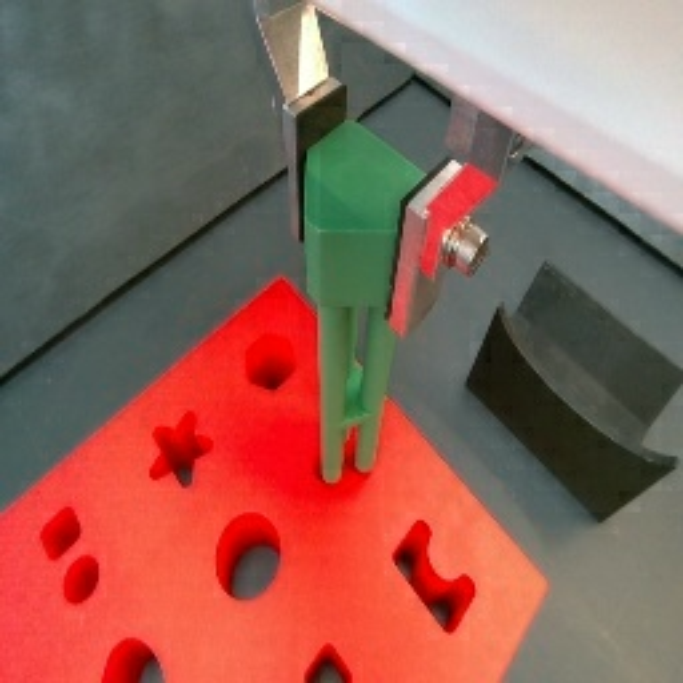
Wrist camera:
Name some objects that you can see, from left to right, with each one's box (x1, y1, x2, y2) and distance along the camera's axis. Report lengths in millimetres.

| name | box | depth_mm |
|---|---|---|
| red shape sorter board | [0, 280, 547, 683] | 229 |
| black curved block | [467, 264, 683, 520] | 330 |

